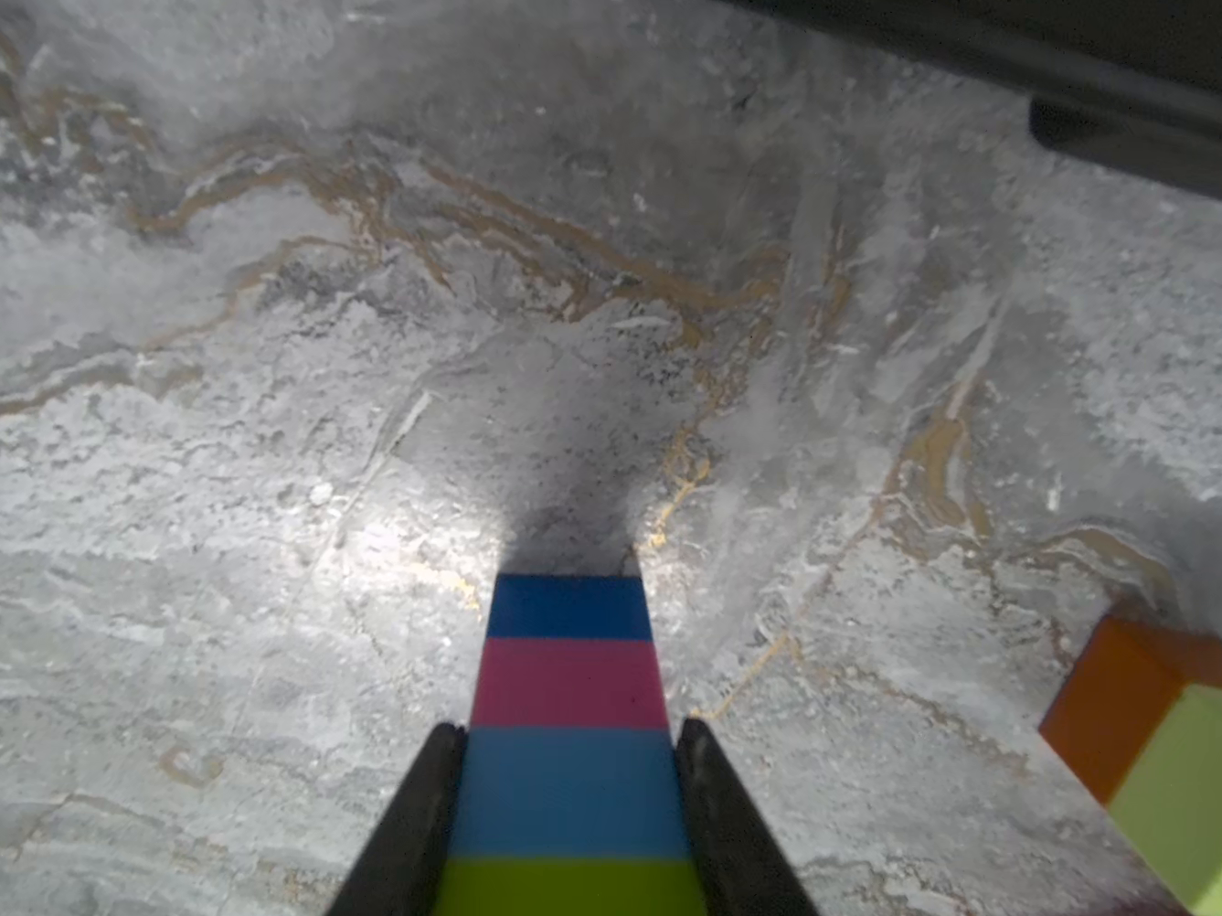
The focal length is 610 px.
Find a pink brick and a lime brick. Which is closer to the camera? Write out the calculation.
Pink brick: pixel (579, 681), depth ≈ 9.4 cm
Lime brick: pixel (574, 913), depth ≈ 6.5 cm
Depths: 6.5 < 9.4
Closer: lime brick
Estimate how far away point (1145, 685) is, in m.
0.119
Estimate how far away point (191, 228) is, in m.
0.096
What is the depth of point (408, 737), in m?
0.131
